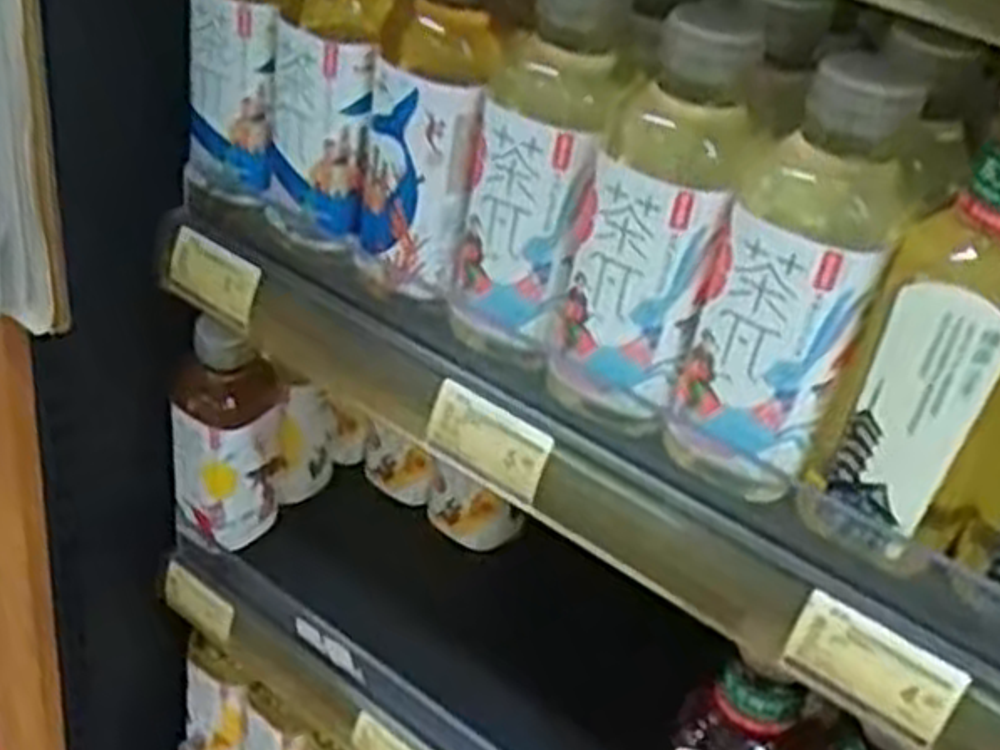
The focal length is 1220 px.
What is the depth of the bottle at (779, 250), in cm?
50.1
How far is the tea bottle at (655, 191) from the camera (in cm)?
54.0
